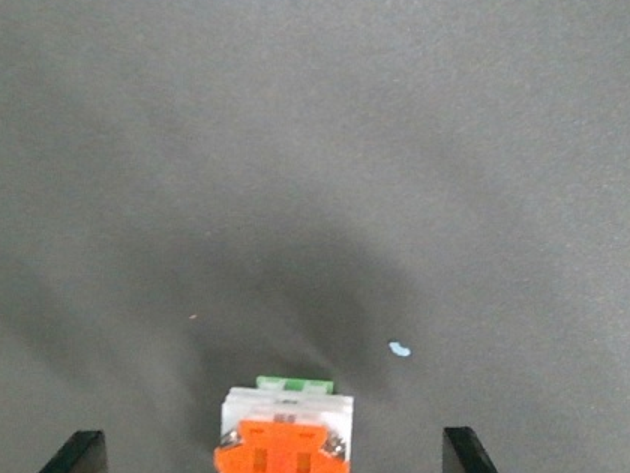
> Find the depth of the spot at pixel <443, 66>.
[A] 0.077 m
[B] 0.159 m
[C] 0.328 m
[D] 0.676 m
B
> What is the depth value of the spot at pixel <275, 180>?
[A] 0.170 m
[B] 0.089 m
A
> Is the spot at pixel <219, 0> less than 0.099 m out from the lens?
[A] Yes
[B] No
B
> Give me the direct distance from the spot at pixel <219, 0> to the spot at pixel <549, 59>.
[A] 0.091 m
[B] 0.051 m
A
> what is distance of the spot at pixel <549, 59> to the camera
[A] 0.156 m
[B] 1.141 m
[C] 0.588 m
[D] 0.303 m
A
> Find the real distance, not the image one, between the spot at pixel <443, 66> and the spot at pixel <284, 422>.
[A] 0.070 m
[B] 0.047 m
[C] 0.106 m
C
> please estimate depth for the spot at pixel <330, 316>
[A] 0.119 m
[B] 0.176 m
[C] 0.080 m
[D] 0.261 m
B
